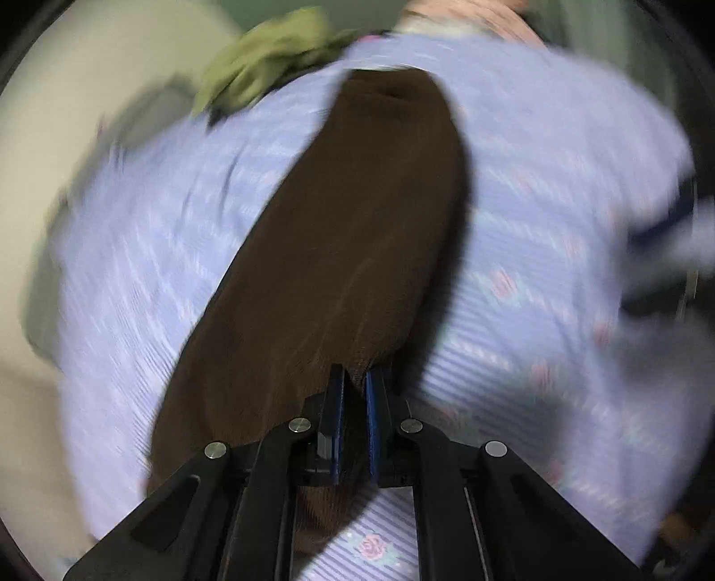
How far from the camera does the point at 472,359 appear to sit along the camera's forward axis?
0.16 metres

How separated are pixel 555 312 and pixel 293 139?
38.0 centimetres

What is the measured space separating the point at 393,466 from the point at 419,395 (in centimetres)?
10.5

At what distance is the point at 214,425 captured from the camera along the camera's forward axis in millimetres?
175

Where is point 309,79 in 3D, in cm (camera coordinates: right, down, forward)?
(-10.0, -48.7, 44.4)

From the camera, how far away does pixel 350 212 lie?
0.635 ft

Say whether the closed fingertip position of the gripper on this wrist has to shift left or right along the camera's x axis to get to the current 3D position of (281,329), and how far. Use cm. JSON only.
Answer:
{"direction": "left", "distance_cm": 5.0}

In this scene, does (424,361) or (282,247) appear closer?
(424,361)

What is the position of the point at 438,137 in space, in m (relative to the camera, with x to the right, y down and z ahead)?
(0.069, -0.138, 0.191)

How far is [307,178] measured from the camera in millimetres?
225

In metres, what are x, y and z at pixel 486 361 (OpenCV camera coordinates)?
(0.083, 0.037, 0.156)

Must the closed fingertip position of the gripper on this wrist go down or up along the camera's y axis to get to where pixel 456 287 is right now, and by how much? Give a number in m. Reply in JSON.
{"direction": "up", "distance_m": 0.046}

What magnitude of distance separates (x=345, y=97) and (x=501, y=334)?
0.26 metres

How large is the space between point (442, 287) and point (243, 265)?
16.1cm

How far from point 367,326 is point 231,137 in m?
0.55

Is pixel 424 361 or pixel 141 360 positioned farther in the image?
pixel 141 360

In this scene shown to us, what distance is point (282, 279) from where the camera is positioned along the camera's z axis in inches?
7.83

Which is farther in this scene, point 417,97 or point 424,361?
point 417,97

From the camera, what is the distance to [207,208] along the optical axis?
0.35 meters

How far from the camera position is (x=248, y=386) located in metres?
0.18

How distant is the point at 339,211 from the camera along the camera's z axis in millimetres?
199

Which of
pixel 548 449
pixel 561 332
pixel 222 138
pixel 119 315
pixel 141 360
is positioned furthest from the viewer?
pixel 222 138

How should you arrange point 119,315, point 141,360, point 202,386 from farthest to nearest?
1. point 119,315
2. point 141,360
3. point 202,386

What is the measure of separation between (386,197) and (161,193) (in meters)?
0.64

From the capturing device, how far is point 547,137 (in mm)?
193

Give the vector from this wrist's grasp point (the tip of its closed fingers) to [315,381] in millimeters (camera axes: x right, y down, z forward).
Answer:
(-22, 10, 19)

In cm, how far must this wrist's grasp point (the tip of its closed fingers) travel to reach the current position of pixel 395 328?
3.4
